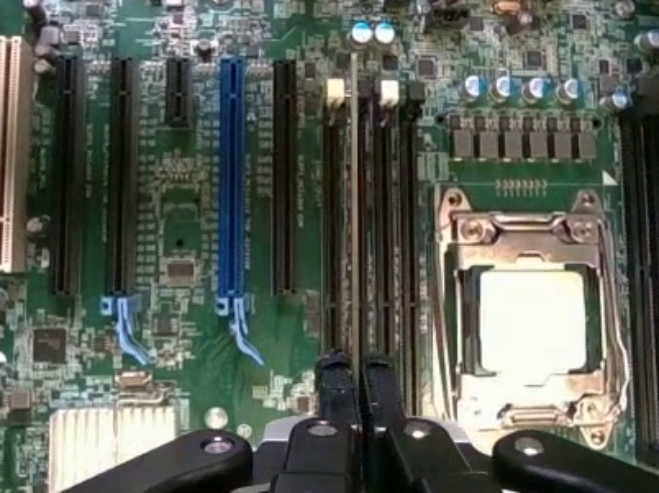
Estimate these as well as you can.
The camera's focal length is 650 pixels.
**Question:** What distance separates the slot bank located at (371, 210) from the processor socket located at (533, 323)? Answer in cm.
**Answer:** about 7.6 cm

**Question:** If I'm looking through this camera, how far away is the slot bank located at (371, 210)? Answer in cm.
**Answer:** about 25.2 cm

**Question:** I want to know how far the surface at (313, 428) is from the camera. Answer in cm.
**Answer:** about 11.7 cm

**Question:** Estimate the true distance between the surface at (348, 110) and the surface at (313, 428). Answer in cm.
**Answer:** about 15.7 cm

